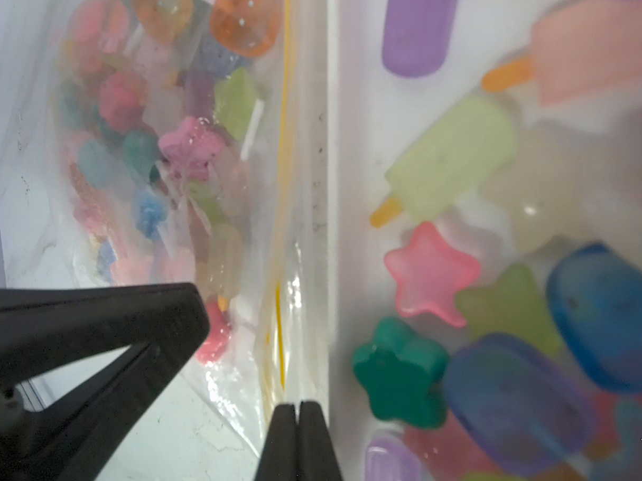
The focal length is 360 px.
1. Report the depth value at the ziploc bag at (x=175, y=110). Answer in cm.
About 14.2 cm.
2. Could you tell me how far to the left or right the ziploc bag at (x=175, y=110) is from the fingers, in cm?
Left by 4.8 cm.
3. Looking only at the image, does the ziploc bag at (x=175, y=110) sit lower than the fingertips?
No.
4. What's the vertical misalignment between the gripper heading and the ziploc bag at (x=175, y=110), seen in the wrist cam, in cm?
Up by 6.1 cm.
